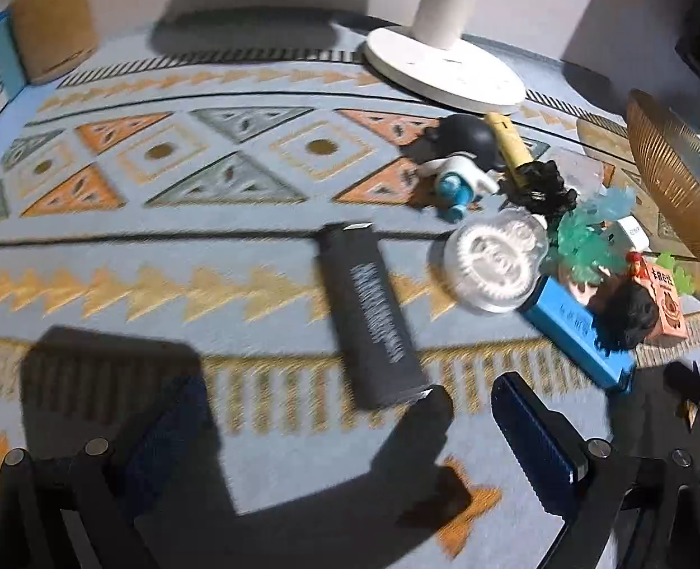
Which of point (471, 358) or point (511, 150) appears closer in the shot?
point (471, 358)

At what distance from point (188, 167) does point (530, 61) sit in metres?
0.420

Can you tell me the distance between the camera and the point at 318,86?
0.738 ft

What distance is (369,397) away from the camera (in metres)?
0.125

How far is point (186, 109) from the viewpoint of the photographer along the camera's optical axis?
19.5cm

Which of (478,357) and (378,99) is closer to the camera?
(478,357)

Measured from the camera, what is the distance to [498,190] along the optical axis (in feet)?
0.647

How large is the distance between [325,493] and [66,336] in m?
0.128

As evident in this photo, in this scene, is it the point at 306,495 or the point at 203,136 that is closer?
the point at 306,495

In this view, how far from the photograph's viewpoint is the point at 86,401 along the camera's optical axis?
10.4cm

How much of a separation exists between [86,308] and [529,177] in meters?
0.250

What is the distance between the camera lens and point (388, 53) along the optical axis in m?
0.241

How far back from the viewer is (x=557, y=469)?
64 mm

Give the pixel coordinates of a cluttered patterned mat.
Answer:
(126,260)

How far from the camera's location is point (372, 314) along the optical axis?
13.4 centimetres

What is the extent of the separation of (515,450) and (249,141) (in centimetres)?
20.0

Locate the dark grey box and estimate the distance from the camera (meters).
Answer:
(369, 313), 0.134 meters

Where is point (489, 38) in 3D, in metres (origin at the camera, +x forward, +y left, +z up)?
(0.315, -0.172, 0.298)

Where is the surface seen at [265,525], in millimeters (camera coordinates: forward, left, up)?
(97, 29, -85)
